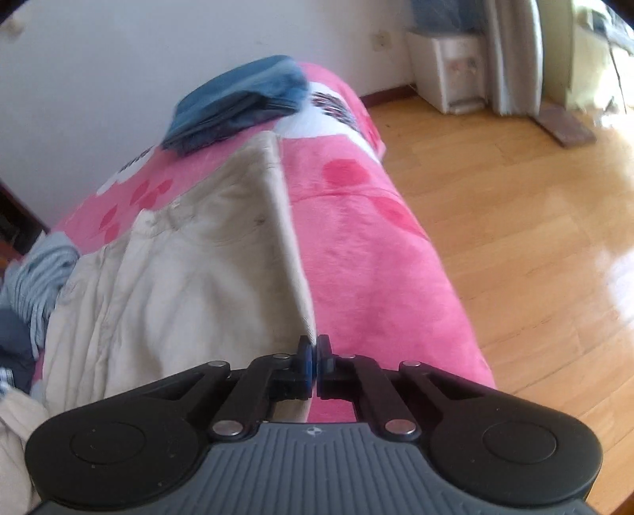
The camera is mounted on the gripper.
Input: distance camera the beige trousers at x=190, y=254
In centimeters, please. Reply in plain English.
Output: Measured from the camera, the beige trousers at x=190, y=254 is 25.0 cm away.
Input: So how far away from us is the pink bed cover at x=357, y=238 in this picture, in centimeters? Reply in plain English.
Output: The z-distance from the camera to the pink bed cover at x=357, y=238 is 21.6 cm.
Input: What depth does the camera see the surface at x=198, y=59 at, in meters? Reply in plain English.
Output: In this image, the depth of the surface at x=198, y=59 is roughly 0.904 m.
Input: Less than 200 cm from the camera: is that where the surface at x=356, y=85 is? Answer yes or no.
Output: Yes
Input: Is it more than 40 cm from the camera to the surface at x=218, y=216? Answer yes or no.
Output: No
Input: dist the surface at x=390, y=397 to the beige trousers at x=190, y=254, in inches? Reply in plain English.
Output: distance from the surface at x=390, y=397 to the beige trousers at x=190, y=254 is roughly 9.0 in
